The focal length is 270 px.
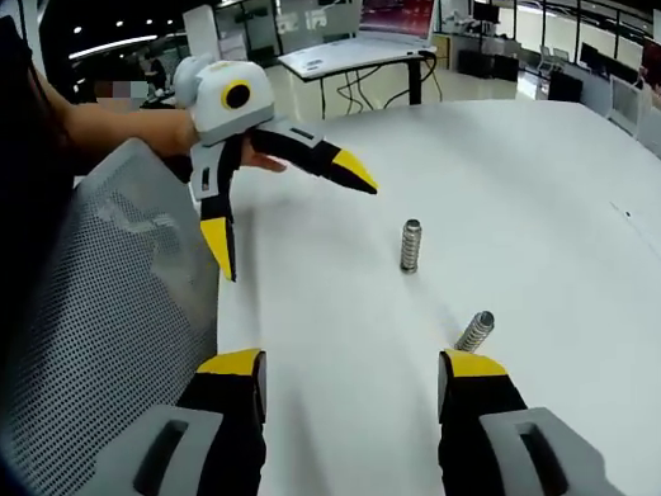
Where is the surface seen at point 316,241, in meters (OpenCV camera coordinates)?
(-0.015, -0.007, 0.290)

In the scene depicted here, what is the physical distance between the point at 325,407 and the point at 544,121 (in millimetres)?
759

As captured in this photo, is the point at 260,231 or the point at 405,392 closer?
the point at 405,392

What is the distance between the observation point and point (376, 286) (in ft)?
0.788

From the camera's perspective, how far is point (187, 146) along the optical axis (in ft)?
0.840

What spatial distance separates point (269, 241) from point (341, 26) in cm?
550.5

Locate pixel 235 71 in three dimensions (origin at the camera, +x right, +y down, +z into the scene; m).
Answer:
(-0.081, -0.145, 0.178)

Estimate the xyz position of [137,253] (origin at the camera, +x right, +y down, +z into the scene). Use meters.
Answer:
(-0.187, 0.007, 0.211)

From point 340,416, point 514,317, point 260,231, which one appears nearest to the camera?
point 340,416

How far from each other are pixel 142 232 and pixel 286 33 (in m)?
5.496

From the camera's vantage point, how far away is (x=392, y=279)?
241mm

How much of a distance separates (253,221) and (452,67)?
5273mm

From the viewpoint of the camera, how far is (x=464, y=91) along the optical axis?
2859mm

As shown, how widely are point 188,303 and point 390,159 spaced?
339mm

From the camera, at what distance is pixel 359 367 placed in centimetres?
19.0

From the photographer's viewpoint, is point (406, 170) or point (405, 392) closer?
point (405, 392)

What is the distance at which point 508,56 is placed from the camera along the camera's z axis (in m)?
3.340

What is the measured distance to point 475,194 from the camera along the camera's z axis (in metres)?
0.305

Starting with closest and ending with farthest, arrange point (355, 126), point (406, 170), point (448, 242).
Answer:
point (448, 242) → point (406, 170) → point (355, 126)

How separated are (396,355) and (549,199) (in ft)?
1.004

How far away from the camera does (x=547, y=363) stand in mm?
151

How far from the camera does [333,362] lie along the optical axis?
197 mm
